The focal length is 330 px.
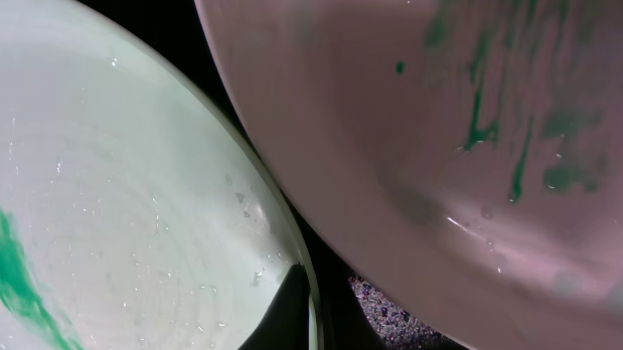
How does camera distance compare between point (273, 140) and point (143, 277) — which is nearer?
point (273, 140)

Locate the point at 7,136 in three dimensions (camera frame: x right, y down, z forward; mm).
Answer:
(-95, -12, 101)

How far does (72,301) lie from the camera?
4.77 inches

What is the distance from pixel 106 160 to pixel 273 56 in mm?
65

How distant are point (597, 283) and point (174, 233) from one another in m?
0.11

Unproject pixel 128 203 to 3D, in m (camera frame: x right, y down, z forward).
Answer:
(-0.057, 0.009, 0.101)

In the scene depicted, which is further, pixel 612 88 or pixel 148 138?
pixel 148 138

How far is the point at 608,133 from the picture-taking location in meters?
0.07

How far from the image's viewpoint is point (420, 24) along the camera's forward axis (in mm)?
65

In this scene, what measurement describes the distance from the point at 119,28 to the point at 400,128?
75 millimetres

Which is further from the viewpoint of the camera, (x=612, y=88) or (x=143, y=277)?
(x=143, y=277)

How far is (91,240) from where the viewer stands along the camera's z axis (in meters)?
0.11

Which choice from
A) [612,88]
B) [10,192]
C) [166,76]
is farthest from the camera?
[10,192]

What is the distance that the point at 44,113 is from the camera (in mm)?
95

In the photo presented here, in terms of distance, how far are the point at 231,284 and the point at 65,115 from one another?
7.0cm

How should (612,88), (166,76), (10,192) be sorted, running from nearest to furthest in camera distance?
(612,88) < (166,76) < (10,192)

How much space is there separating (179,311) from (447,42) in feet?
0.37

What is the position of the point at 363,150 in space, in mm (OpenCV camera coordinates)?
(12, -6, 74)

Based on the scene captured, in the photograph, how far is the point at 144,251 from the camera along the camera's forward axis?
0.11 m

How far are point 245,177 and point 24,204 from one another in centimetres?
8.2

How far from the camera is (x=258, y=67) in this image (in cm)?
6.5

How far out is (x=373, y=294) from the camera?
0.10m

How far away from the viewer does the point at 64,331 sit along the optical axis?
12.8 cm
